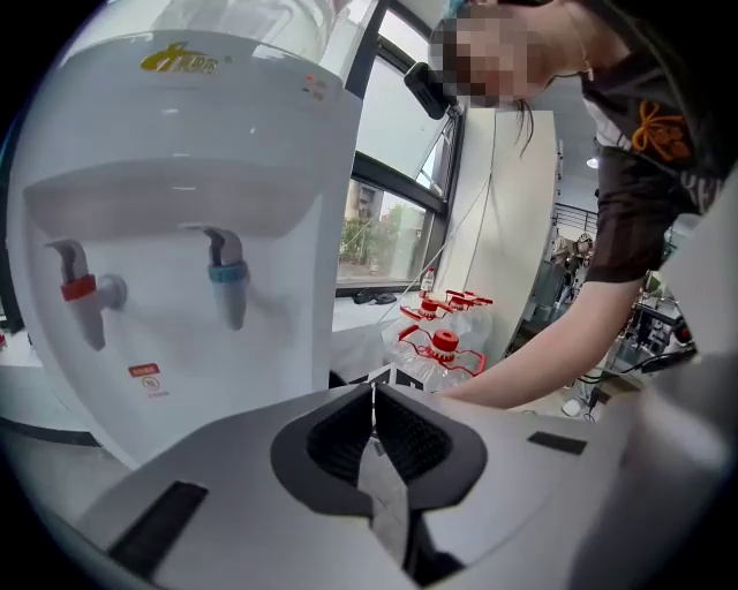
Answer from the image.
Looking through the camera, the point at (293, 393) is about 20 centimeters away.
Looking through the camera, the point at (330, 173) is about 13 centimeters away.
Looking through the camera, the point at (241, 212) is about 10 centimeters away.
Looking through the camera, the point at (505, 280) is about 93 centimeters away.
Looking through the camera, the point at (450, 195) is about 111 centimeters away.
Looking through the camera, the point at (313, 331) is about 18 centimeters away.
